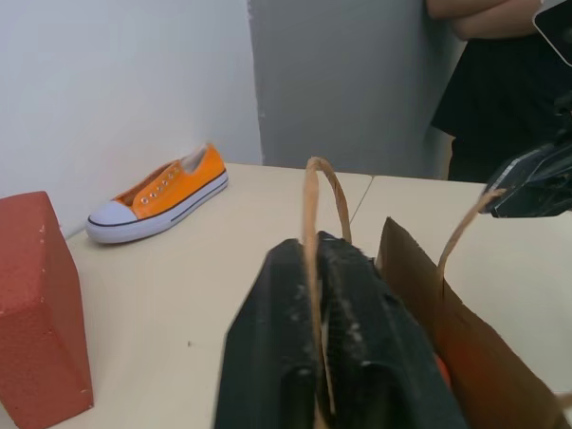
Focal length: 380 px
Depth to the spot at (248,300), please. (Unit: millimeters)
~69 millimeters
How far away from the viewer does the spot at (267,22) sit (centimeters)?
~88.2 centimeters
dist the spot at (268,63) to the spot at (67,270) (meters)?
~0.724 meters
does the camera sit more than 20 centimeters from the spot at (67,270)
yes
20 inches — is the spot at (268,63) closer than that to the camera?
no
